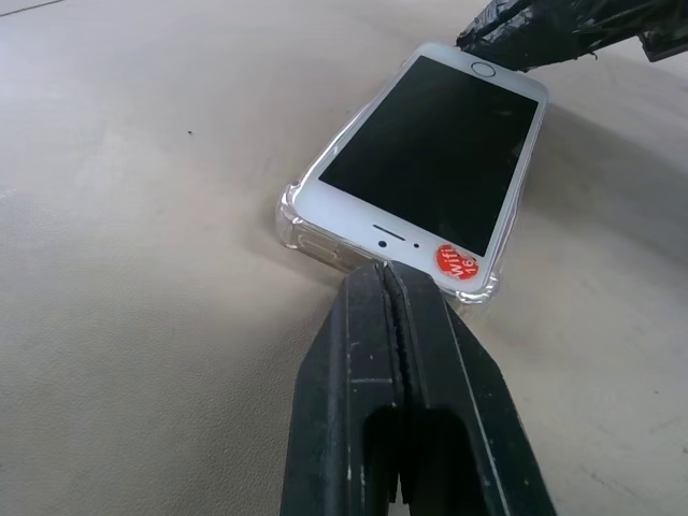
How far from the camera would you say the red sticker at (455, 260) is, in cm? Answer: 11 cm
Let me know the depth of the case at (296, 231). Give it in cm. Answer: 11 cm
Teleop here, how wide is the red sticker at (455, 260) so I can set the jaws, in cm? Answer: 1 cm
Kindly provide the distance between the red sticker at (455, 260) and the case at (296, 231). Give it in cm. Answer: 4 cm
